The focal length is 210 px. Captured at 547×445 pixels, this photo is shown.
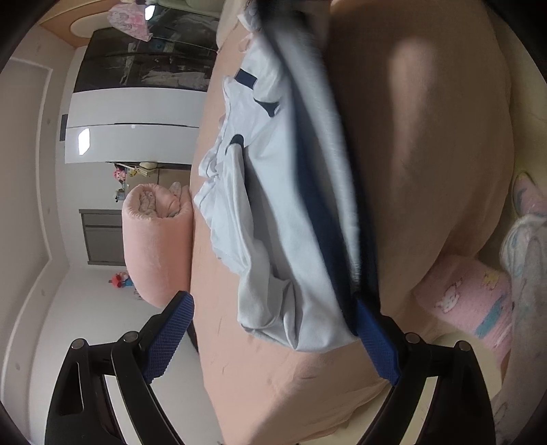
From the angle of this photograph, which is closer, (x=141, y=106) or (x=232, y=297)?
(x=232, y=297)

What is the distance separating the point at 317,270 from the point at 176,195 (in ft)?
3.992

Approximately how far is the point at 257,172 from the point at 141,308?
8.961 feet

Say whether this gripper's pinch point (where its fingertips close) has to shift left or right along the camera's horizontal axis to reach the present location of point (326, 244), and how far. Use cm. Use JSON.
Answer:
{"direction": "right", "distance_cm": 3.1}

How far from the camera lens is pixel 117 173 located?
176.1 centimetres

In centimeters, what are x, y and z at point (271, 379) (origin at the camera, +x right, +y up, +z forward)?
(-0.1, -15.8, 19.1)

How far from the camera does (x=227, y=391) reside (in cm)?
37.7

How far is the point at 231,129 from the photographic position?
35.3 centimetres

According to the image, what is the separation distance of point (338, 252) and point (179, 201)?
112.2 cm

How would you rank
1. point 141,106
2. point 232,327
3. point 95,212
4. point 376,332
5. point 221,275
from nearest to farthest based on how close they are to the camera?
1. point 376,332
2. point 232,327
3. point 221,275
4. point 141,106
5. point 95,212

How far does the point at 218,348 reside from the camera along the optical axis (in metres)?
0.439

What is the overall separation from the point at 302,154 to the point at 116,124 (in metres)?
2.242

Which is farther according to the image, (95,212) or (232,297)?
(95,212)

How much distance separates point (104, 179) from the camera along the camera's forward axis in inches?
73.69

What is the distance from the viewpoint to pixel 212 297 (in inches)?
18.94

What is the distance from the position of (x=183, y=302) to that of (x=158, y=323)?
23 millimetres

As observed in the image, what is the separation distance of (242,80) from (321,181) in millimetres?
168

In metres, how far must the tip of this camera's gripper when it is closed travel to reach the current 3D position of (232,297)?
0.210

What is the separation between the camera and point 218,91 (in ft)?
2.086

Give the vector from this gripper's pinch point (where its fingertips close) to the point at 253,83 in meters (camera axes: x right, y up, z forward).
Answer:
(-0.019, 0.191, 0.045)

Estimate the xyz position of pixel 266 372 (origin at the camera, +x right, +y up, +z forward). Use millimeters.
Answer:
(-6, -155, 201)

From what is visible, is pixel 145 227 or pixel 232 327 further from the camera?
pixel 145 227

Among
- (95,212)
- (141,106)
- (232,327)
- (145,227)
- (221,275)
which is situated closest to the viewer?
(232,327)

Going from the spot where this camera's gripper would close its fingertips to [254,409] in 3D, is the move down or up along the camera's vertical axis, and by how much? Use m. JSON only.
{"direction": "down", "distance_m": 0.225}

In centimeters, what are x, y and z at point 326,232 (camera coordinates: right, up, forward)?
(3.1, 0.2, 11.6)

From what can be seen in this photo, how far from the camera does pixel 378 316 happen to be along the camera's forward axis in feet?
0.277

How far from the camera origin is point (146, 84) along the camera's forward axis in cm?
137.9
